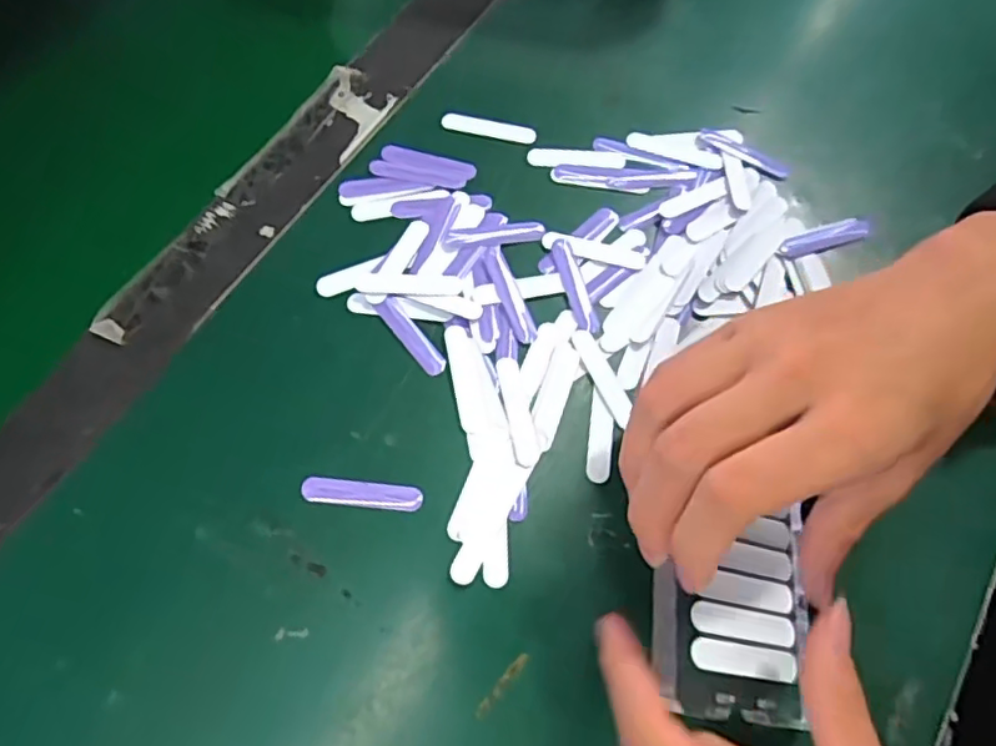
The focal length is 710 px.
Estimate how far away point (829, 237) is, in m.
0.36
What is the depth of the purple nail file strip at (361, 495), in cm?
30.6
